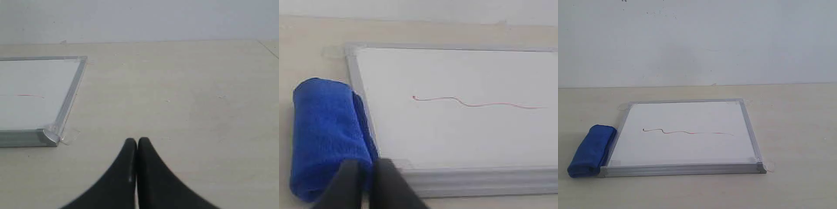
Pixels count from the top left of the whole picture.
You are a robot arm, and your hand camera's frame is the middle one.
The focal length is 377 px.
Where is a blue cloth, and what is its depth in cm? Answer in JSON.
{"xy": [324, 138], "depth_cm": 34.5}
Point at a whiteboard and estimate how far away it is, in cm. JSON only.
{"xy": [485, 131], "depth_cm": 43.7}
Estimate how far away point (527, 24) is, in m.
0.72
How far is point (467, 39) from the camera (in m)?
0.65
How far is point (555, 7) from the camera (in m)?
0.70
